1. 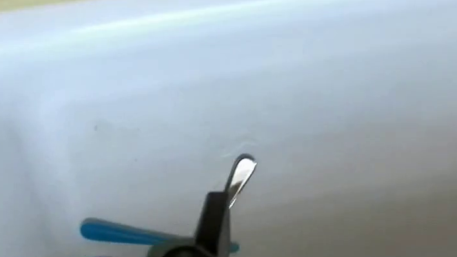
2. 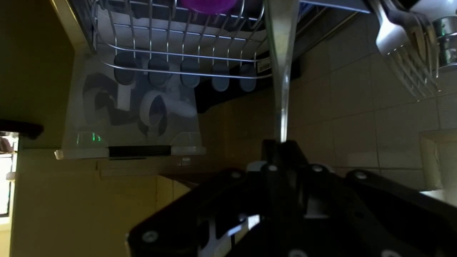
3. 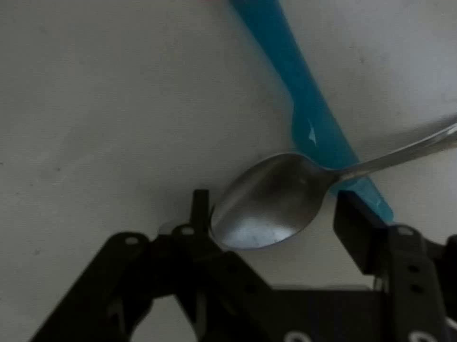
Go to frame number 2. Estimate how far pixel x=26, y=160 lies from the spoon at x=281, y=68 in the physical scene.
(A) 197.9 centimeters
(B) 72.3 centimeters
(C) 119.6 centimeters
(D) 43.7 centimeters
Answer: C
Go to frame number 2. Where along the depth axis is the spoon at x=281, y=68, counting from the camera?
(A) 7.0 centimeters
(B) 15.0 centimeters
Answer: B
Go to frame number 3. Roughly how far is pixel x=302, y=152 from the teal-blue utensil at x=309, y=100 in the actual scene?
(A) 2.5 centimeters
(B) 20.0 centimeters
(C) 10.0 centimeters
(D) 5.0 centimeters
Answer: A
